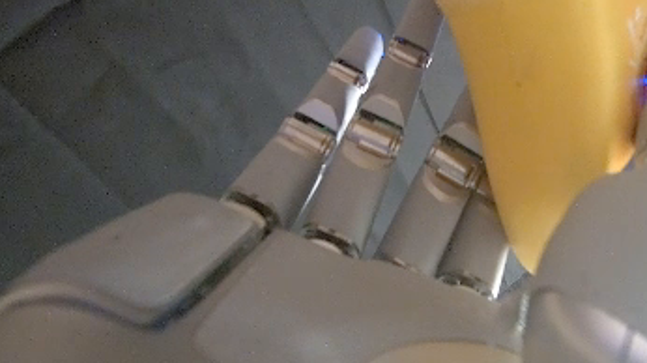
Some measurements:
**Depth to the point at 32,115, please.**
0.499 metres

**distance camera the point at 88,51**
0.489 metres

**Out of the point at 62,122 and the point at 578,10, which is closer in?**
The point at 578,10

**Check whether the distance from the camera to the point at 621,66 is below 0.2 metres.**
Yes

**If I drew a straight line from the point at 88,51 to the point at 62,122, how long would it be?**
0.074 metres

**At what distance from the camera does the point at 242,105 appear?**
0.541 metres

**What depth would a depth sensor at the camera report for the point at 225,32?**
0.510 metres

